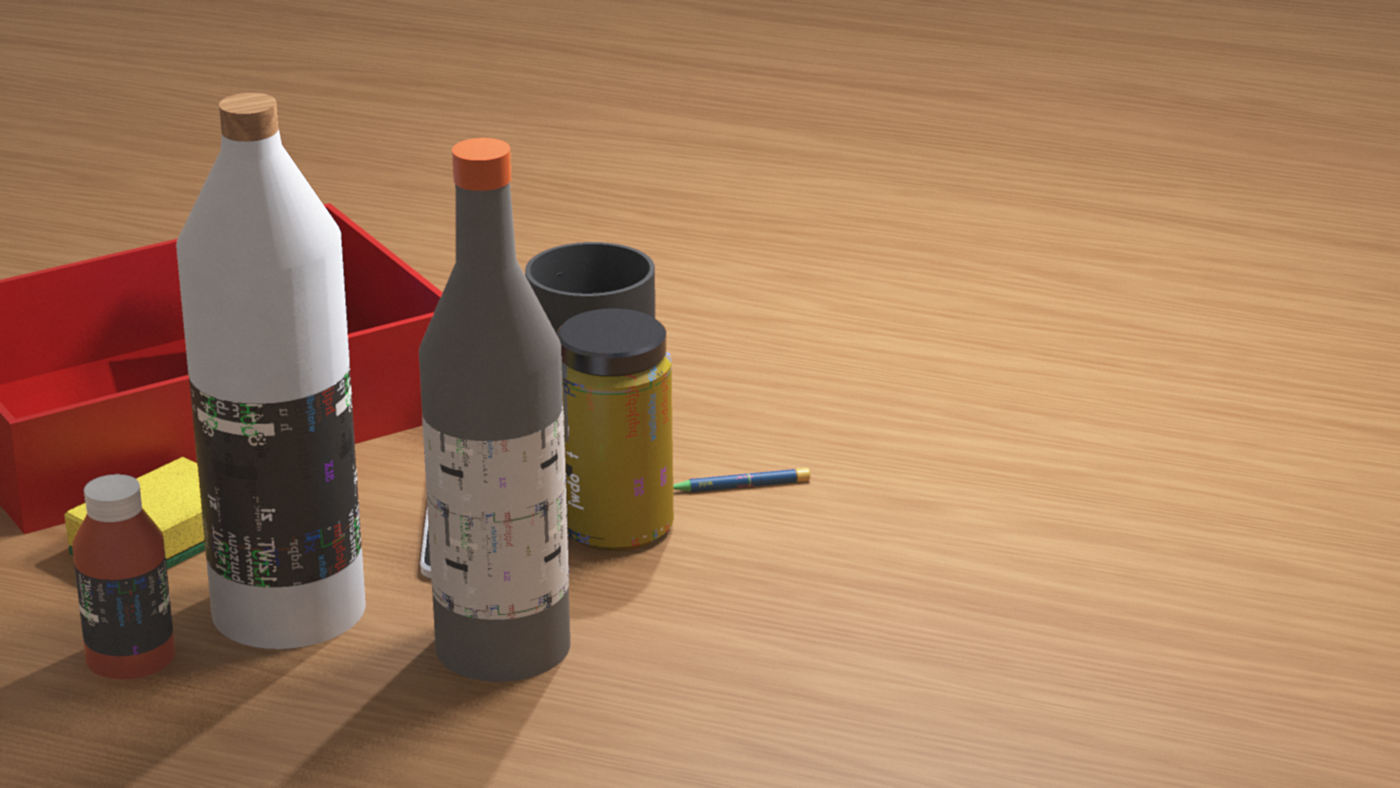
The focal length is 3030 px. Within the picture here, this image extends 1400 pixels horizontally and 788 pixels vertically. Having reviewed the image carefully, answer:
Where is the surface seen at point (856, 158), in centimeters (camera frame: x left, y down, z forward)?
(-12.1, -18.2, 233.7)

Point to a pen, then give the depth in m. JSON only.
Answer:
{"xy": [744, 480], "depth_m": 1.863}

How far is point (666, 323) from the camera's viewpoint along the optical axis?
207.7 centimetres

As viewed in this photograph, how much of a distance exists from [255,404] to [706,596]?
29.2 centimetres

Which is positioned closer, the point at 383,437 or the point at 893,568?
the point at 893,568

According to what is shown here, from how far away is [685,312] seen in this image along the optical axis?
2.093m

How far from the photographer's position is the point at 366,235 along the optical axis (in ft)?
6.658

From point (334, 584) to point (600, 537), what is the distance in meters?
0.172

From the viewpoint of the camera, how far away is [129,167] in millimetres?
2334

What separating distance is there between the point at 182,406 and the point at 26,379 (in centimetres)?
20.4

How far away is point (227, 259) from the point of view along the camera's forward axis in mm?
1600

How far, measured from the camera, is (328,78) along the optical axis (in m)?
2.500

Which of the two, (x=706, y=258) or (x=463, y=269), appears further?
(x=706, y=258)

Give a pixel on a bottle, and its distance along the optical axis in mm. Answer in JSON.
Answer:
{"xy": [122, 583], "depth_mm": 1649}

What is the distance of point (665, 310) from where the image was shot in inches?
82.52

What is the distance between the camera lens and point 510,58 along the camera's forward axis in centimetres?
253.8

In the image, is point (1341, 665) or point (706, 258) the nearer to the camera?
point (1341, 665)

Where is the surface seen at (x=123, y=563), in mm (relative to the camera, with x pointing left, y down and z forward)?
(313, 92, 1644)

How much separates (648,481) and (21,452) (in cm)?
37.4
